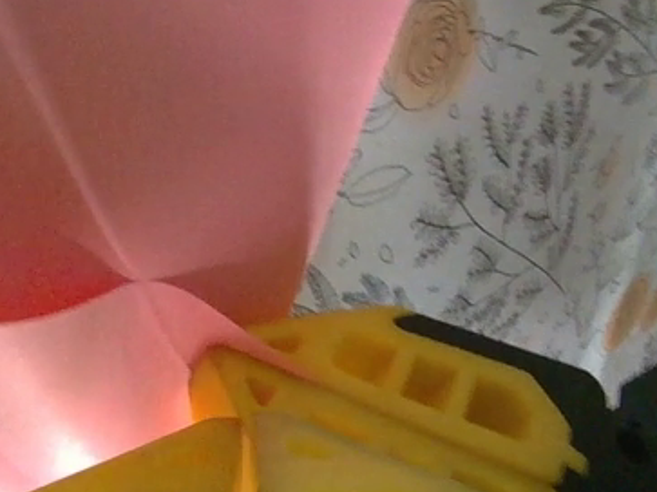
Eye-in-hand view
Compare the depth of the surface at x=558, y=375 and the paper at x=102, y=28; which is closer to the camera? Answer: the paper at x=102, y=28
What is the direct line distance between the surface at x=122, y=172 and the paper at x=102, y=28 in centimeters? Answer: 2.3cm
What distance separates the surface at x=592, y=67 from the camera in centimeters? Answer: 21.0cm
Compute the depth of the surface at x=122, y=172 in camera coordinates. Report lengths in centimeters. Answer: 10.6cm
